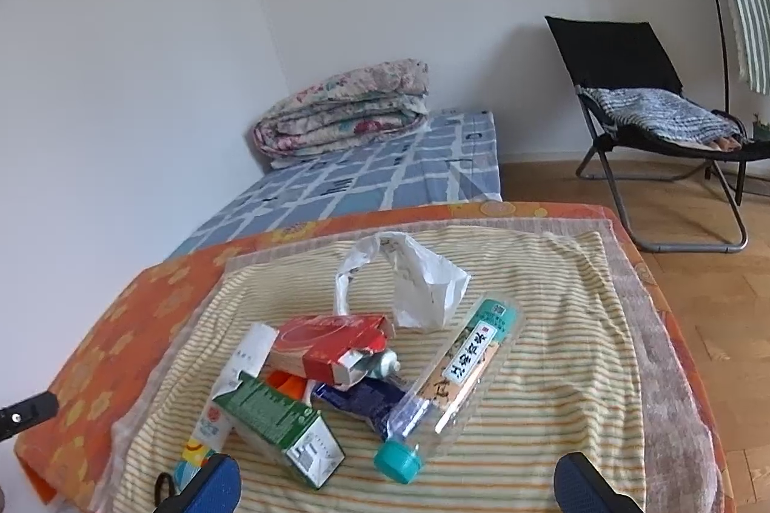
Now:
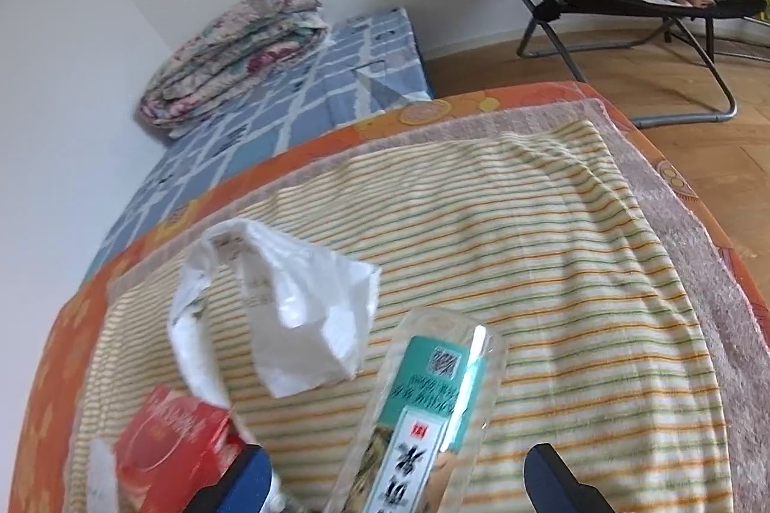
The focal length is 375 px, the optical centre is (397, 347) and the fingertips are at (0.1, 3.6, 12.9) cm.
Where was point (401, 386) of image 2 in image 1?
[479, 313]
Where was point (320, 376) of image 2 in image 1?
[426, 321]
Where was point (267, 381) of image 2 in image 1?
[397, 316]
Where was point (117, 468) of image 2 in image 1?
[272, 342]
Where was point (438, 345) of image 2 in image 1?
[497, 303]
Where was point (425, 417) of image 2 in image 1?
[488, 326]
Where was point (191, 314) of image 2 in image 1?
[348, 276]
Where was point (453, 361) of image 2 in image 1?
[503, 310]
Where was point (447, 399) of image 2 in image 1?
[498, 322]
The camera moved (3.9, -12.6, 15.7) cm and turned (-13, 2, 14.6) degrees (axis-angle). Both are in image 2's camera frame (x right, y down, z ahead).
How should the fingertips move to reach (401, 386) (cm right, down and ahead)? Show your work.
Same point in image 1: (479, 313)
Lens distortion: small
Corrected for the turn = (479, 313) rotated by (13, -2, -14.6) degrees = (447, 206)
Parallax in y = 206 - 386 = -180 px
Pixels from centre = 206 - 347 = -141 px
Depth = (focal length · move down - pixels from centre · move ahead) / parallax = (375 · (-12.6) - (-141) · 15.7) / (-180) = (-4725 - (-2213.7)) / (-180) = -2511.3 / (-180) = 14.0 cm
Right of the camera = (x - centre x) · depth / focal length = (401 - 397) · 14.0 / 375 = 0.1 cm
Down from the camera = (y - centre y) · depth / focal length = (386 - 347) · 14.0 / 375 = 1.5 cm
From the fingertips = (right, down, depth) - fingertips = (0.1, 1.5, 14.0) - (0.1, 3.6, 12.9) = (0.0, -2.1, 1.1) cm
Would closing now pinch that exact spot? no
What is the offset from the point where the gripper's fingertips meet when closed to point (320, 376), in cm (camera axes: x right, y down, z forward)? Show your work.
Same point in image 1: (426, 321)
Lens distortion: small
Corrected for the turn = (426, 321) rotated by (13, -2, -14.6) degrees = (395, 228)
Parallax in y = 228 - 376 = -148 px
Pixels from centre = 228 - 347 = -119 px
Depth = (focal length · move down - pixels from centre · move ahead) / parallax = (375 · (-12.6) - (-119) · 15.7) / (-148) = (-4725 - (-1868.3)) / (-148) = -2856.7 / (-148) = 19.3 cm
Right of the camera = (x - centre x) · depth / focal length = (320 - 397) · 19.3 / 375 = -4.0 cm
Down from the camera = (y - centre y) · depth / focal length = (376 - 347) · 19.3 / 375 = 1.5 cm
From the fingertips = (right, down, depth) - fingertips = (-4.0, 1.5, 19.3) - (0.1, 3.6, 12.9) = (-4.1, -2.1, 6.4) cm
Would closing now pinch that exact spot? no
